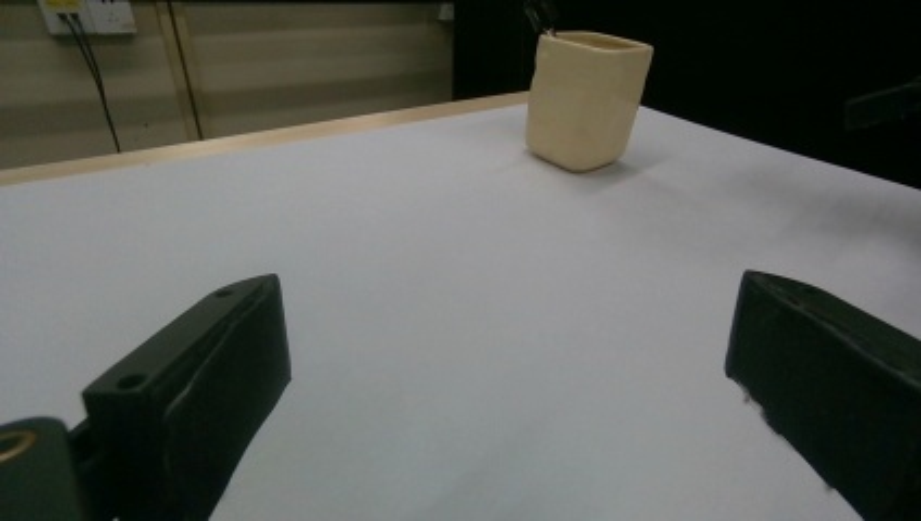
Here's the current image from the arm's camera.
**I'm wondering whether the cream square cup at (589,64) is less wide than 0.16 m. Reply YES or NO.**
YES.

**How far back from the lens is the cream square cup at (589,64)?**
387 mm.

